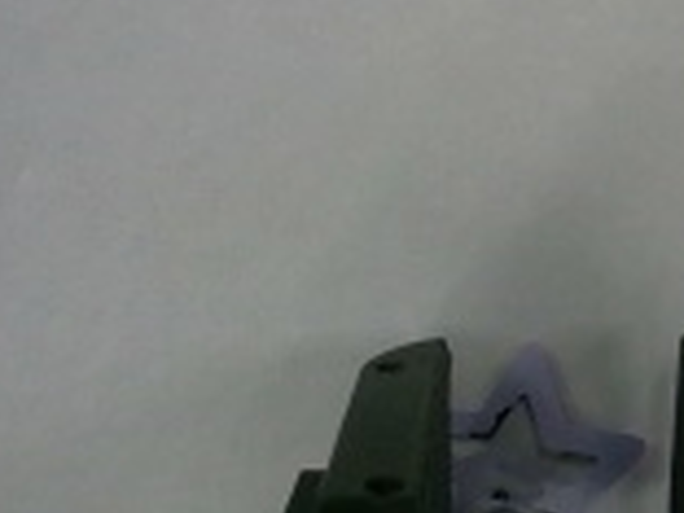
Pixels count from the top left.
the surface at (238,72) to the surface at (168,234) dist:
2.0 cm
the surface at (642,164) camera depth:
11.1 cm
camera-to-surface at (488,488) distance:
11.5 cm
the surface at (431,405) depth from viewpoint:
8.4 cm
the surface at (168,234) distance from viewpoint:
11.5 cm
